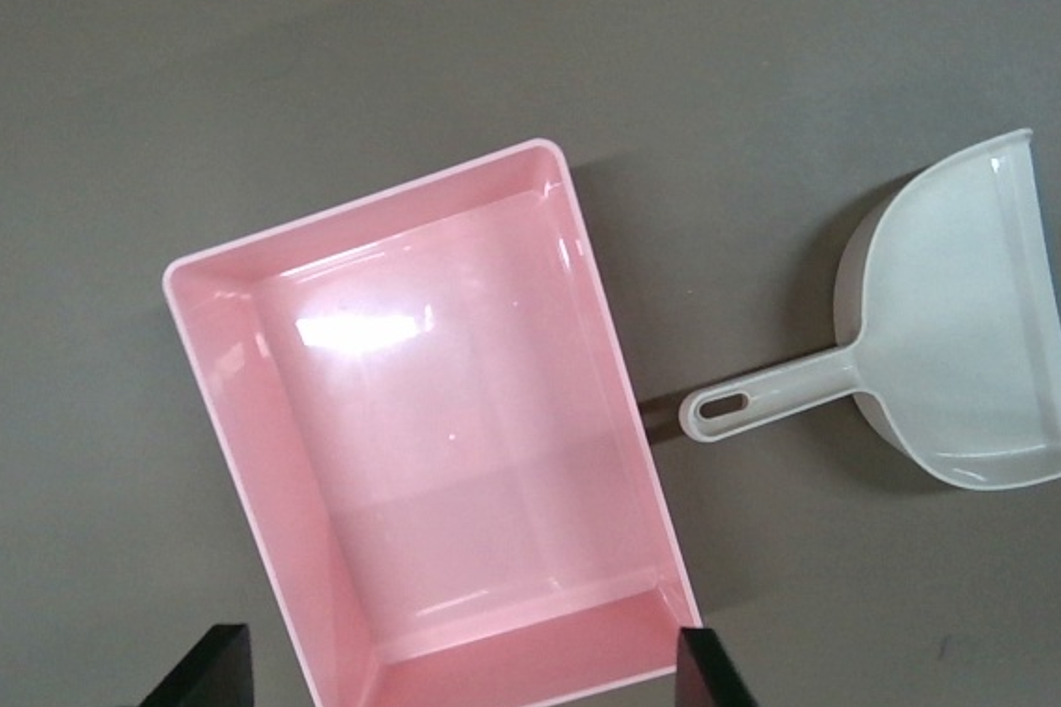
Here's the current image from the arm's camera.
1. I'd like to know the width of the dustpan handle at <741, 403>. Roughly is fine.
The dustpan handle at <741, 403>: about 3 cm.
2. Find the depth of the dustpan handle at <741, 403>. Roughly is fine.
The dustpan handle at <741, 403> sits about 46 cm away.
